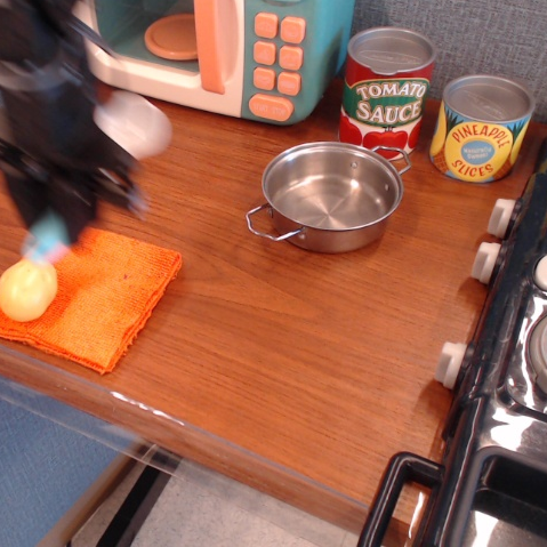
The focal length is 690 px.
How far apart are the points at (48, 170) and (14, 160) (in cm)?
1.8
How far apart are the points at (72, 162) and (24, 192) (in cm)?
4.6
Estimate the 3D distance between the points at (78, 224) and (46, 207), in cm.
4.0
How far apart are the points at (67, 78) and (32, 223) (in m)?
0.105
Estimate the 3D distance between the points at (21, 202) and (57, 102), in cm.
7.6
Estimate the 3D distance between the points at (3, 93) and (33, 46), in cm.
3.6
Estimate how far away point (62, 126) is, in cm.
33.2
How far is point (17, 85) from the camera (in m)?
0.301
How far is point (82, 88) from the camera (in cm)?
33.8
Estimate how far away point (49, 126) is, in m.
0.325
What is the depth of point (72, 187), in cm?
34.8
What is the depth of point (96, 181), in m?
0.355
